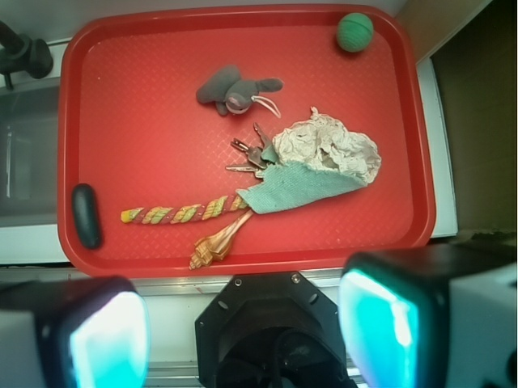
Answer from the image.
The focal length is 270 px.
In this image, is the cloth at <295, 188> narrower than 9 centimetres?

yes

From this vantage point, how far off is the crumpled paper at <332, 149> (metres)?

approx. 0.288 metres

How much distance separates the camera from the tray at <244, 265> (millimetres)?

approx. 277 millimetres

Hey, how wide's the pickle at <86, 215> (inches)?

approx. 1.0 inches

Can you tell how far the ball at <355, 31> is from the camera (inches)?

approx. 11.5 inches

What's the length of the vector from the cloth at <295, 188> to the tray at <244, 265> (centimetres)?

approx. 9.8 centimetres

